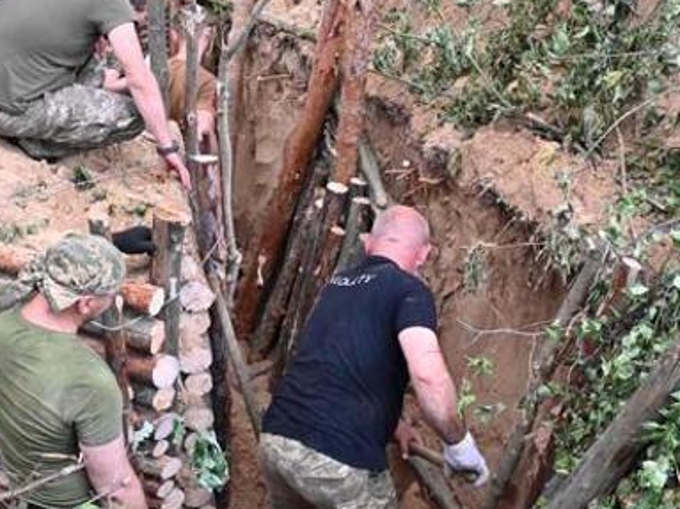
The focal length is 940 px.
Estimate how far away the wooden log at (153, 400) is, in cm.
424.2
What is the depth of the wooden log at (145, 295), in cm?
405.1
